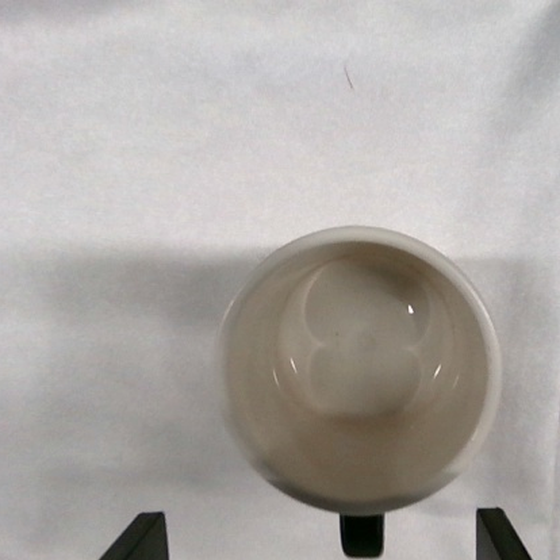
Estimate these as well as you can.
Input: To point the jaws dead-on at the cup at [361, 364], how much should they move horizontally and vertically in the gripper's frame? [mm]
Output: The gripper should go 14mm to the right and 31mm up.
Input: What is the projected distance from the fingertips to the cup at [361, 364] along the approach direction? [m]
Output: Looks like 0.093m.
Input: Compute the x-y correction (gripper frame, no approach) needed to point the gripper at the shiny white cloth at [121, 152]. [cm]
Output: Go 10.4cm to the left and 13.4cm up.
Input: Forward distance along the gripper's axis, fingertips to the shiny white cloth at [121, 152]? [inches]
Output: The shiny white cloth at [121, 152] is 4.3in ahead.
